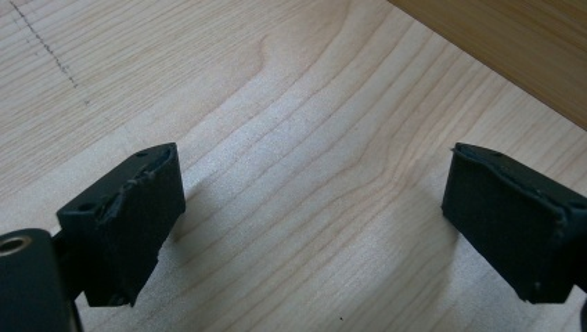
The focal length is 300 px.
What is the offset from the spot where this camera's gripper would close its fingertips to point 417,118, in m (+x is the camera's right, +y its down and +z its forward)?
(0.037, -0.020, 0.001)

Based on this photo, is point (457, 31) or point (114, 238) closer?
point (114, 238)

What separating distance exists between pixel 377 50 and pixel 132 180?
0.347 ft

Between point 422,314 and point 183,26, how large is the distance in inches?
5.56

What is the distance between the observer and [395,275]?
0.091 meters

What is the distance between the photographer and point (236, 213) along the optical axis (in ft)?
0.320

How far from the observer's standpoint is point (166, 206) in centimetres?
7.8

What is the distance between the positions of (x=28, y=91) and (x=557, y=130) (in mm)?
202

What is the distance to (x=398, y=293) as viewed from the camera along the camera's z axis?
0.089 m

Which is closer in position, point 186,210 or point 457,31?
point 186,210

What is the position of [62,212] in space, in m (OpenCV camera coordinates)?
(-0.042, 0.008, 0.054)

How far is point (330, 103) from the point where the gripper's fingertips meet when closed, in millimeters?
27

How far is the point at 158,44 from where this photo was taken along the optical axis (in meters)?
0.126

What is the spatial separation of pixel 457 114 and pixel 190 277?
0.110m

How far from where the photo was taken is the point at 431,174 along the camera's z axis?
0.104 meters

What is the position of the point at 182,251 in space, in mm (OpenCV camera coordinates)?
(-35, 26, 93)

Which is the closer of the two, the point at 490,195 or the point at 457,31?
the point at 490,195

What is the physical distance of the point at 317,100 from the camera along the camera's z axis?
11.5cm

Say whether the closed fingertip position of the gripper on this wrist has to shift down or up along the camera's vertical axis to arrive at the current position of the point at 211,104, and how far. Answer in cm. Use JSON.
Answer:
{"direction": "up", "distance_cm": 2.5}

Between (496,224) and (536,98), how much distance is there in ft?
0.251

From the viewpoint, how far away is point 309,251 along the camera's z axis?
0.306ft

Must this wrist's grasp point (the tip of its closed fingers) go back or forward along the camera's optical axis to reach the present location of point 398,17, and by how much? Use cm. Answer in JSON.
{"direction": "forward", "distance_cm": 2.2}

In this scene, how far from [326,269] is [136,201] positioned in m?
0.057

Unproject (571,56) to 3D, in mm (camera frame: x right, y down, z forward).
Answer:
(92, -37, 99)

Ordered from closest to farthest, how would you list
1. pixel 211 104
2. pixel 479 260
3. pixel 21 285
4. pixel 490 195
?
pixel 21 285 → pixel 490 195 → pixel 479 260 → pixel 211 104

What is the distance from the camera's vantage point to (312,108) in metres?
0.114

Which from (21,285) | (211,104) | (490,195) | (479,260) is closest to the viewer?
(21,285)
